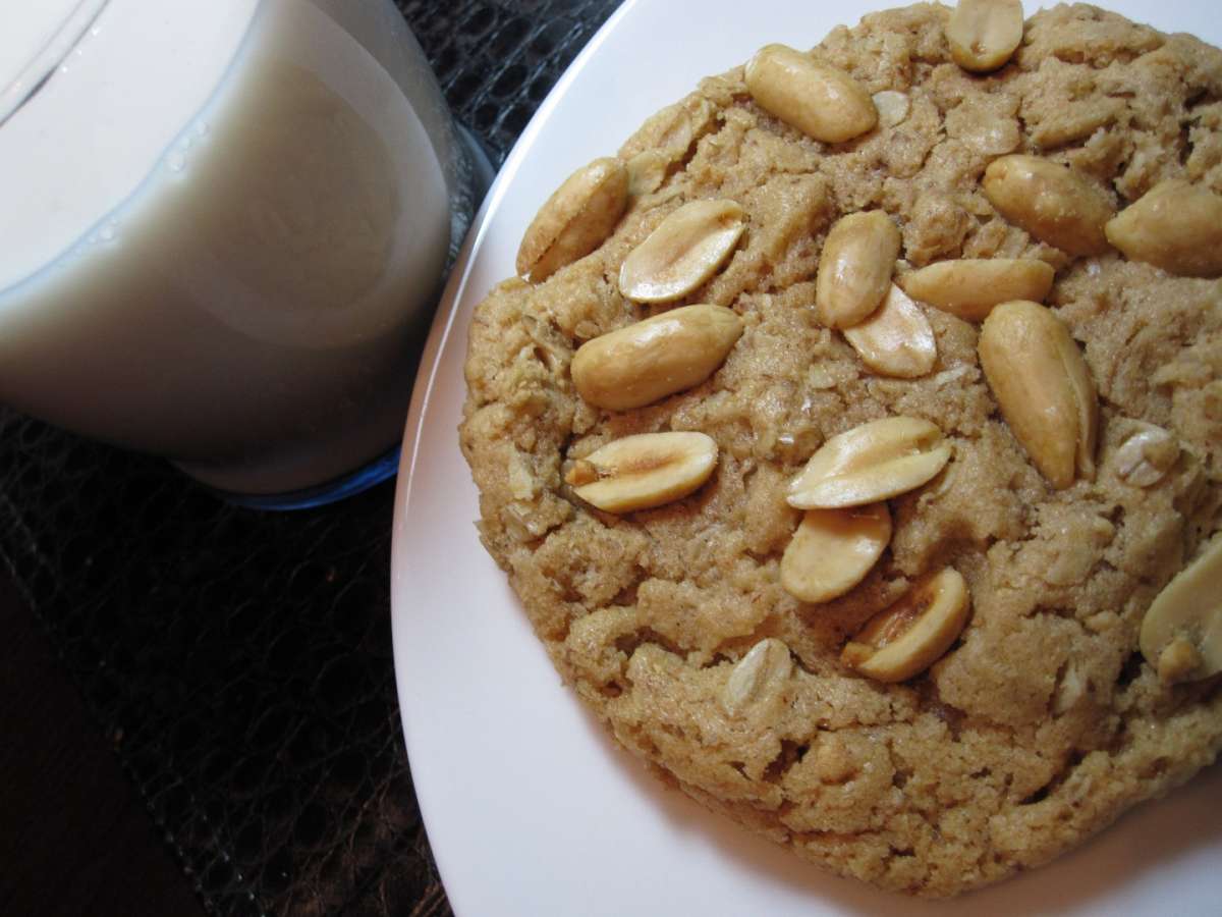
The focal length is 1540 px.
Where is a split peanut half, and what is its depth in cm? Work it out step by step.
Pixel: (1043, 387)
Opposite edges: (1006, 302), (1076, 476)
Span in pixels = √((1076 − 1006)² + (476 − 302)²) = 188 px
True span ≈ 1.6 cm
Depth = focal length × true span / span in pixels = 1540 × 1.6 / 188 = 13.1 cm
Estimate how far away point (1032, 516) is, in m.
0.131
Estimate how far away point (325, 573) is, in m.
0.186
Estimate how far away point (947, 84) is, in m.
0.146
